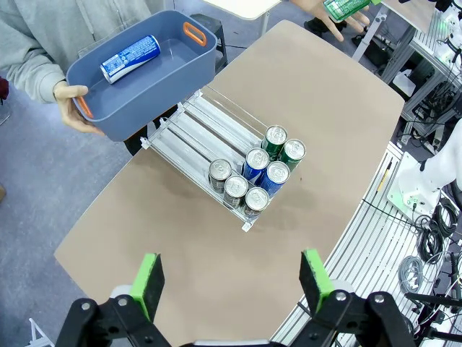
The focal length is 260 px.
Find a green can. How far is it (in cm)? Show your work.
Location: (294, 151)
Edges: (283, 146), (300, 159)
Size in the image = sqrt((300 - 283)**2 + (159 - 146)**2) = 21 px
Real size ~ 4.9 cm
Depth = focal length * real size / size in the image = 260 * 4.9 / 21 = 60.7 cm
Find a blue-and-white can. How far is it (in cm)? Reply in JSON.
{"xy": [145, 50], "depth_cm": 52.0}
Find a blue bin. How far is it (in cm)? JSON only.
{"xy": [105, 108], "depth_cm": 51.3}
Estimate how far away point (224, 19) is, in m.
2.11
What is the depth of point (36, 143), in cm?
160.5
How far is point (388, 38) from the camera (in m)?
2.21
